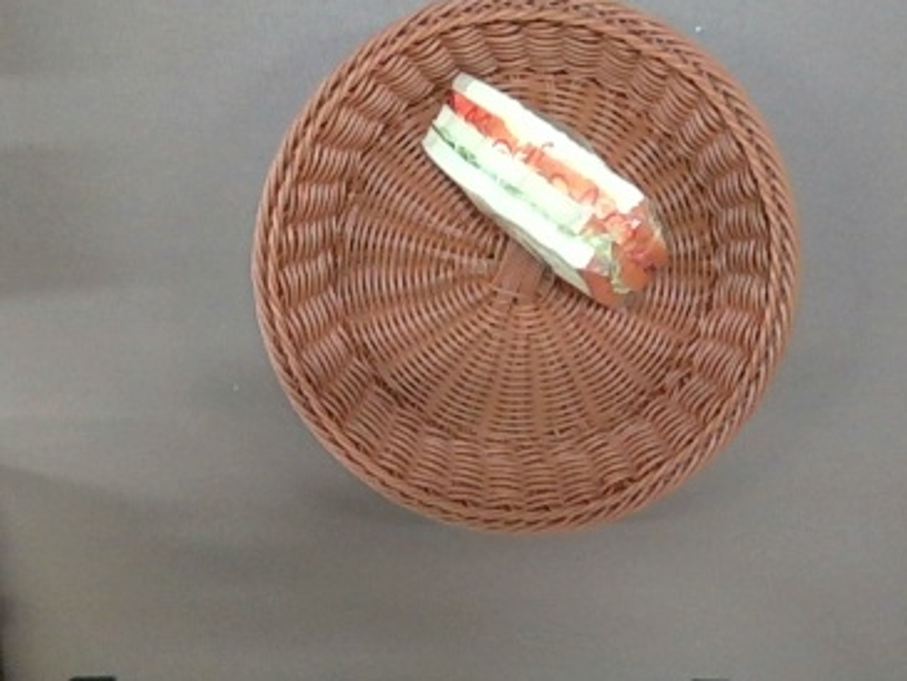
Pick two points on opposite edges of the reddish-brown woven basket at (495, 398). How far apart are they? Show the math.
Real span ~ 29.1 cm
Edges: (254, 259), (796, 259)
Span in pixels = 796 - 254 = 542 px
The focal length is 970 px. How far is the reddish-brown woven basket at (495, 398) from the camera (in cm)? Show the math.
Depth = focal length * real span / span in pixels = 970 * 29.1 / 542 = 52.1 cm
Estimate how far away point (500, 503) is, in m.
0.560
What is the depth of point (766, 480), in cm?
60.0
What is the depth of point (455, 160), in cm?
50.6
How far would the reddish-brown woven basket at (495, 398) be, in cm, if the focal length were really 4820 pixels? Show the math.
Depth = focal length * real span / span in pixels = 4820 * 29.1 / 542 = 258.8 cm
